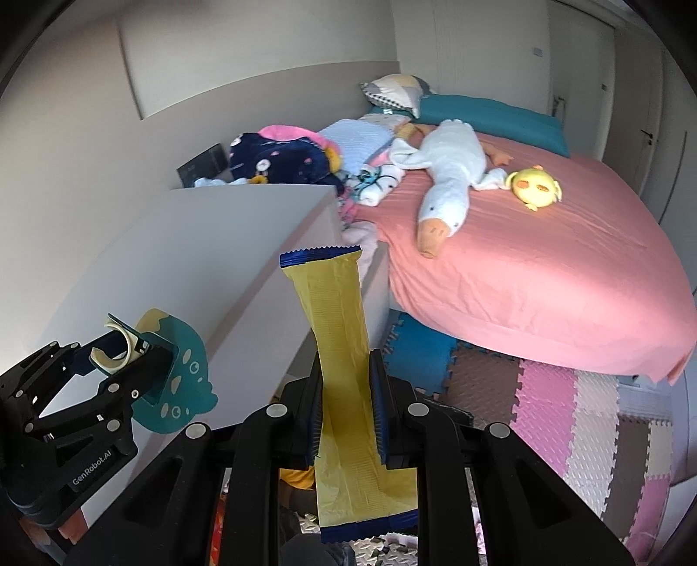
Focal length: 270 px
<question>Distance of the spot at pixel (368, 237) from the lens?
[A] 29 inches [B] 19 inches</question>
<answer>[A]</answer>
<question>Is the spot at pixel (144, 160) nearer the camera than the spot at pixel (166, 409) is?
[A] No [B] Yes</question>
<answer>[A]</answer>
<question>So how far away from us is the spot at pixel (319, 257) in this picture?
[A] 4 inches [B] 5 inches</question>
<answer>[B]</answer>
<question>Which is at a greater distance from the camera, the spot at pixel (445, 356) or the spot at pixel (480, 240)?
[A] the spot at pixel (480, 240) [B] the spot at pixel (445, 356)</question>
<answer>[B]</answer>
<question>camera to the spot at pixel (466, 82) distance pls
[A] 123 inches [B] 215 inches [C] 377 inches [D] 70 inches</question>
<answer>[D]</answer>
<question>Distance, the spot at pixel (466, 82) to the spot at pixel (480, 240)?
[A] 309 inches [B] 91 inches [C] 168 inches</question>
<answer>[B]</answer>
